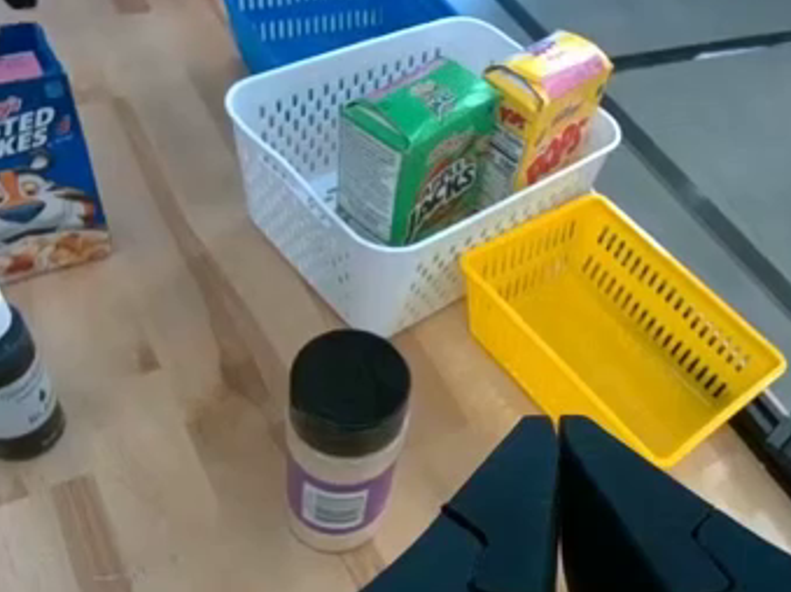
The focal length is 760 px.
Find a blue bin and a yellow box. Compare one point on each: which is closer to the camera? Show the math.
Blue bin: at (309, 8), depth: about 56.7 cm
Yellow box: at (547, 82), depth: about 38.4 cm
Depths: 38.4 < 56.7
Answer: yellow box
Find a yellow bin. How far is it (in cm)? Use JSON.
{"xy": [631, 353], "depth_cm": 45.4}
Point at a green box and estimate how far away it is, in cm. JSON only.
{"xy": [418, 129], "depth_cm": 34.6}
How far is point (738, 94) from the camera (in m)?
2.245
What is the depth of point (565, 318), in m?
0.463
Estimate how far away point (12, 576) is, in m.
0.313
